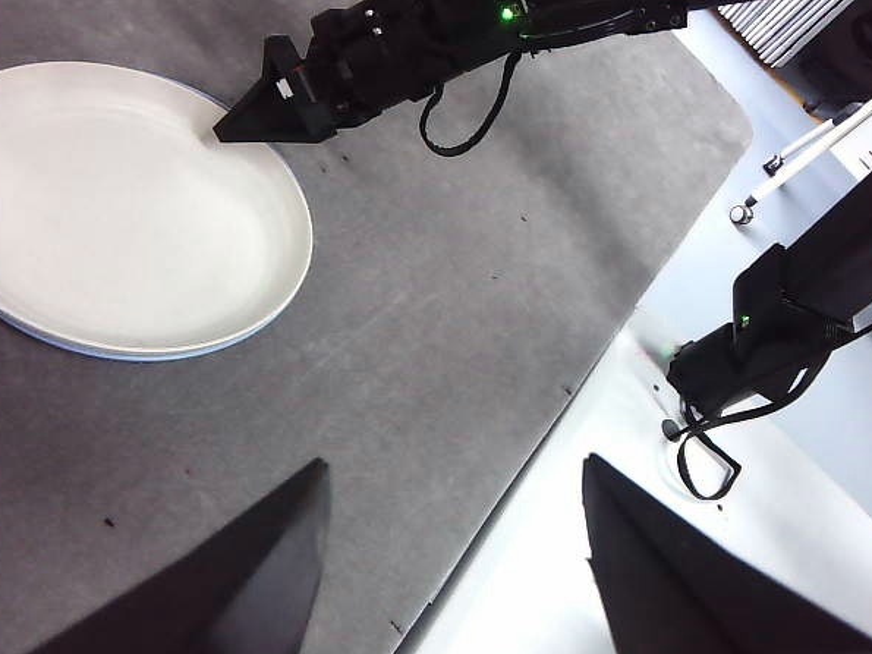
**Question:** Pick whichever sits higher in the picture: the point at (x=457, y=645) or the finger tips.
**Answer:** The finger tips

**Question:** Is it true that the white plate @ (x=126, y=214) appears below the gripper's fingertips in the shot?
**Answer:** No

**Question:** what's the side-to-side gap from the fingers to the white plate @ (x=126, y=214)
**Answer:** Left by 19.8 centimetres

